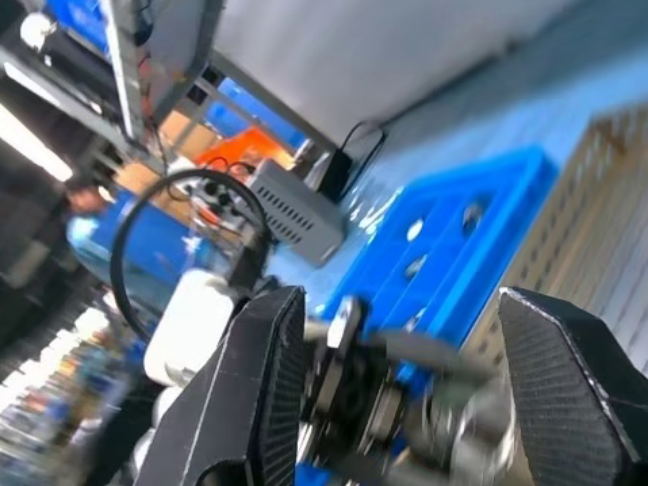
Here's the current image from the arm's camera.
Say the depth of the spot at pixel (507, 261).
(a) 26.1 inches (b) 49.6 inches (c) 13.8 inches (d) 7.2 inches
(c) 13.8 inches

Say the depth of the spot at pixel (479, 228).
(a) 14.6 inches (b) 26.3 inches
(a) 14.6 inches

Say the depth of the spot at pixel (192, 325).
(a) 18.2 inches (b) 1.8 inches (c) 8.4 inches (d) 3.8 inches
(c) 8.4 inches

